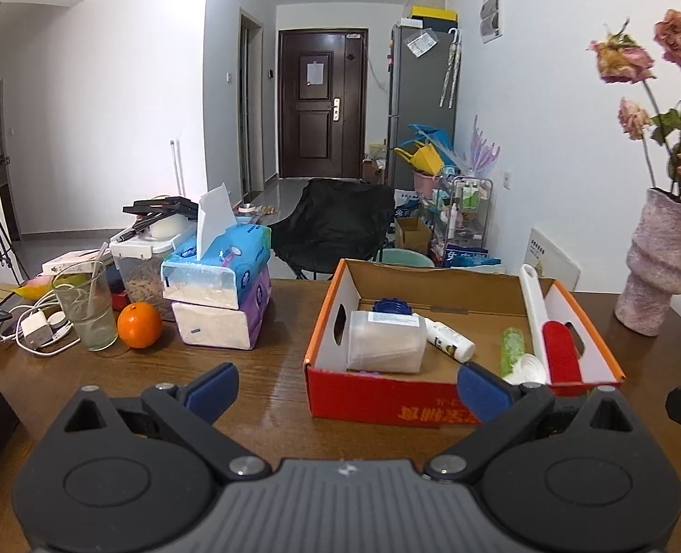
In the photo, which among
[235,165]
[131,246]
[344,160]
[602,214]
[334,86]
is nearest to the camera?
[131,246]

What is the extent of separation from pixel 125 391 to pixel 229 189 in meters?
2.935

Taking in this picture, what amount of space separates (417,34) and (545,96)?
1.642m

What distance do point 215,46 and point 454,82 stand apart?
1974 millimetres

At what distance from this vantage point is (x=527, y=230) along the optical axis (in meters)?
1.412

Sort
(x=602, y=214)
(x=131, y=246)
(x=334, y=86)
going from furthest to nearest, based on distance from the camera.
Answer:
(x=334, y=86)
(x=602, y=214)
(x=131, y=246)

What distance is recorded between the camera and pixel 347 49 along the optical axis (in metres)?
3.729

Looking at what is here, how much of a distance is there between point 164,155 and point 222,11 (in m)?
1.328

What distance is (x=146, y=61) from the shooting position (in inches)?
78.61

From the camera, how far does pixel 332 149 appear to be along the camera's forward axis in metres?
4.394

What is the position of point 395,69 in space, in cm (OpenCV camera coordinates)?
(44.3, -170.2, 244.3)

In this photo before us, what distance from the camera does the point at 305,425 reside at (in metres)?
0.313

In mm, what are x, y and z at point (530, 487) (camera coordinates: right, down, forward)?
(34, 38, 46)

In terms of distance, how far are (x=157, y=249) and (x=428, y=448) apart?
0.384 m

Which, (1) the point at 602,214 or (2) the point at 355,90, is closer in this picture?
(1) the point at 602,214

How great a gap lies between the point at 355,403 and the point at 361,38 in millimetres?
4604

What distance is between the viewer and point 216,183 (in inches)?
105.67

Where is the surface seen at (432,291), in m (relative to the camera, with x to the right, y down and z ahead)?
(0.133, 0.021, 0.485)

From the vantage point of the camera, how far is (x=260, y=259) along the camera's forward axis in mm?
428

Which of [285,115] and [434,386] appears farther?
[285,115]

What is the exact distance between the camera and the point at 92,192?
253.2cm

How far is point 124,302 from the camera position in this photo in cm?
45.5
